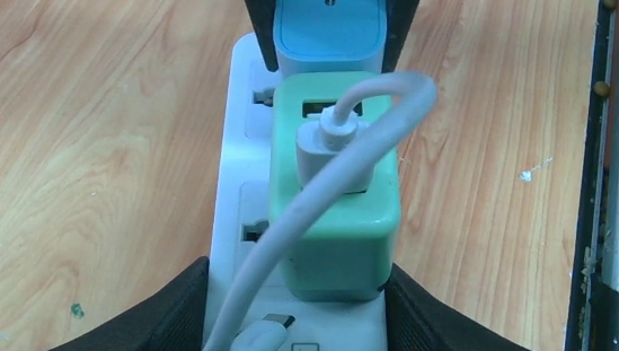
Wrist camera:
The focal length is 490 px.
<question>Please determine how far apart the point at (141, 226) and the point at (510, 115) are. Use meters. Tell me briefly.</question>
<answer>It comes to 0.15m.</answer>
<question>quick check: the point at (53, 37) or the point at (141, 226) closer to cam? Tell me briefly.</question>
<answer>the point at (141, 226)</answer>
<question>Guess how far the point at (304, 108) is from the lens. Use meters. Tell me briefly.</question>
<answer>Somewhere near 0.10m.</answer>
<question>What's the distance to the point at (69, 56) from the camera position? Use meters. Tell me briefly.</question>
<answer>It's roughly 0.22m from the lens.</answer>
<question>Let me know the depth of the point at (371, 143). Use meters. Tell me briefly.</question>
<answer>0.07m from the camera.</answer>
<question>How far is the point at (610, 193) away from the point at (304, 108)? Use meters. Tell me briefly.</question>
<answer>They're about 0.14m apart.</answer>
